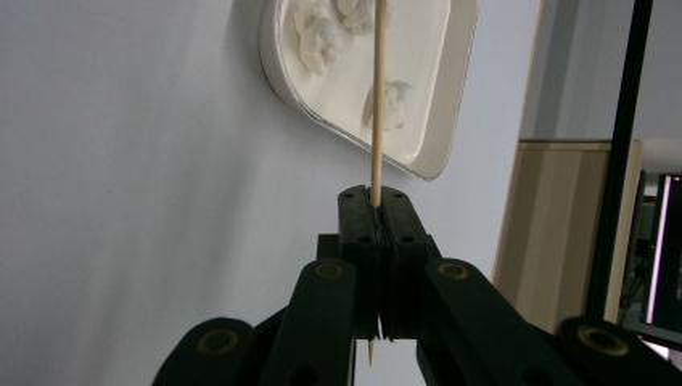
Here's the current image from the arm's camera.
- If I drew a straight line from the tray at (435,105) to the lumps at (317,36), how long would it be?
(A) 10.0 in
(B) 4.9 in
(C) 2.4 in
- (B)
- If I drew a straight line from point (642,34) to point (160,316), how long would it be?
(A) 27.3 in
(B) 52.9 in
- (B)
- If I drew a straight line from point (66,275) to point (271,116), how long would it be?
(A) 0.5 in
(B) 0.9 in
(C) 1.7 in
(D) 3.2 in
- (D)
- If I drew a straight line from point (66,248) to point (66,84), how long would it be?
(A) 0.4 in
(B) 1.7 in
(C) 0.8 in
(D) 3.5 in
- (B)
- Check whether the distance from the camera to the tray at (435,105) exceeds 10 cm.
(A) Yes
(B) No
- (A)
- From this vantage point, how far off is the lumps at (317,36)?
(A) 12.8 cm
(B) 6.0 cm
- (A)
